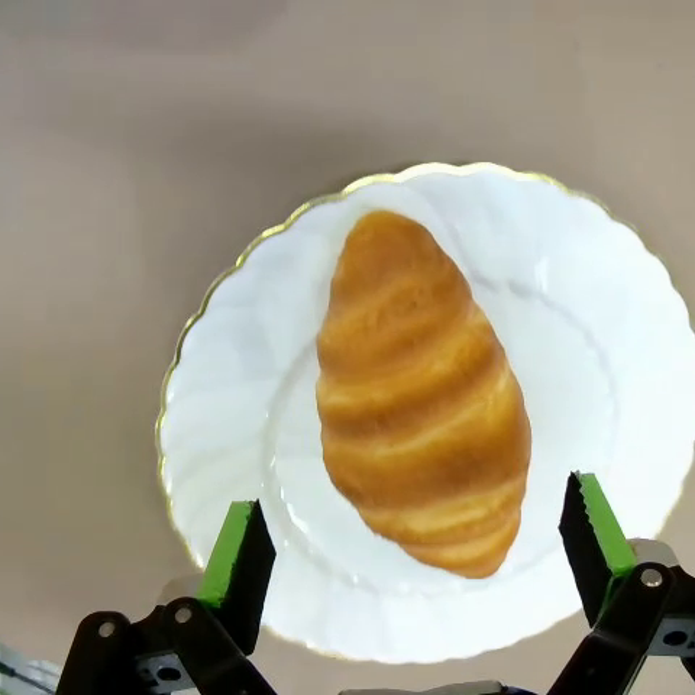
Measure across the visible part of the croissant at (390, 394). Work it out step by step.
True size ≈ 6.5 cm
Opposite edges: (317, 394), (521, 394)
Size in pixels = 521 - 317 = 204 px
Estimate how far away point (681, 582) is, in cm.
9.0
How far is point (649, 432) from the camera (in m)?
0.202
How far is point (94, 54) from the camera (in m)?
0.145
